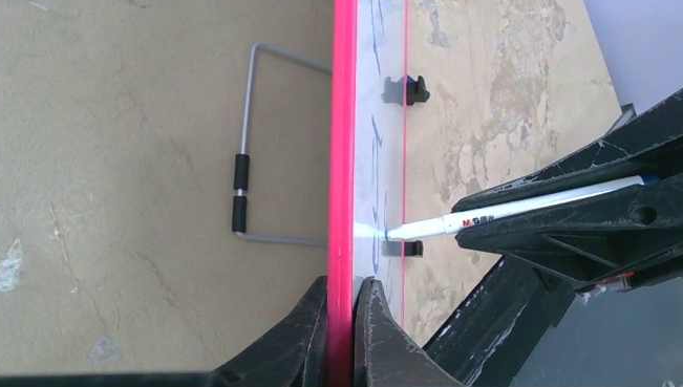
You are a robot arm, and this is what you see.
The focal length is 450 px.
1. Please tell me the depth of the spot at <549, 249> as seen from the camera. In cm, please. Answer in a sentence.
The spot at <549, 249> is at a depth of 21.7 cm.
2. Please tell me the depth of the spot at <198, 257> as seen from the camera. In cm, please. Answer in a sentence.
The spot at <198, 257> is at a depth of 31.6 cm.
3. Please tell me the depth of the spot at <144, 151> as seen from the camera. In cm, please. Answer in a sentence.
The spot at <144, 151> is at a depth of 30.6 cm.
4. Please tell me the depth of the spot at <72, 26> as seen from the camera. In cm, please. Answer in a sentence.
The spot at <72, 26> is at a depth of 29.4 cm.
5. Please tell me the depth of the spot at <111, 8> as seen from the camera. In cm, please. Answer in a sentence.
The spot at <111, 8> is at a depth of 30.7 cm.
